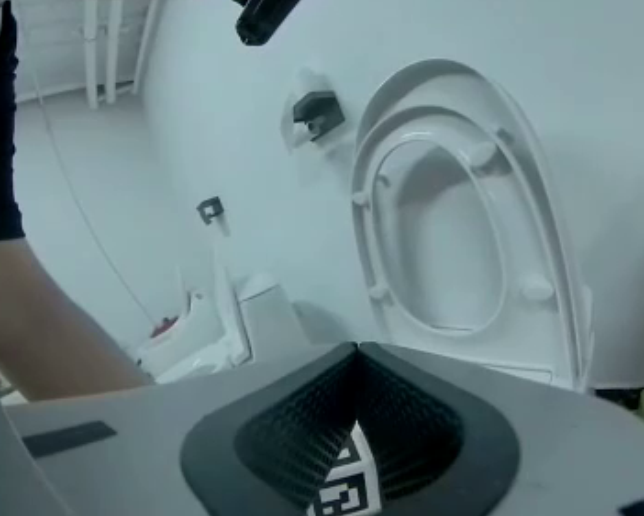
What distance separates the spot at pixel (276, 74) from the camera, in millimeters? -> 821 mm
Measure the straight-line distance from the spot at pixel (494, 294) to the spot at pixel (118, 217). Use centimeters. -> 266.4 cm
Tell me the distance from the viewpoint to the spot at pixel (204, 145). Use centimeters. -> 145.0 cm
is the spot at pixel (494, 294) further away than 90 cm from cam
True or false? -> false
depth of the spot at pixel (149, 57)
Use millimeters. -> 1728 mm
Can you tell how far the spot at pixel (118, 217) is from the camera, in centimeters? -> 213.6 cm
